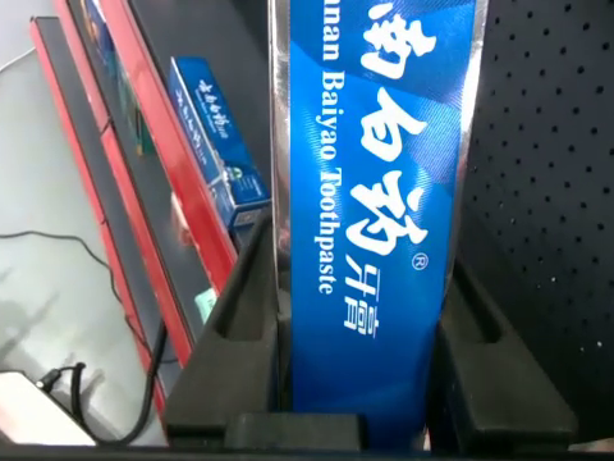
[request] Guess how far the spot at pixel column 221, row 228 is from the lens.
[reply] It's 38.2 centimeters away.
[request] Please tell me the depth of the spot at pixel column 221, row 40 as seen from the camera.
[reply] The depth is 52.6 centimeters.
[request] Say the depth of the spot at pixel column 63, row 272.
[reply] Close to 120.8 centimeters.
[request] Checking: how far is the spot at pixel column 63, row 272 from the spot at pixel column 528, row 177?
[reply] approx 122.6 centimeters
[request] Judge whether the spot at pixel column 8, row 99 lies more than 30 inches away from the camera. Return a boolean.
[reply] true
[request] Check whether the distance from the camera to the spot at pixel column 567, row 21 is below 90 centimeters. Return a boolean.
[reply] true
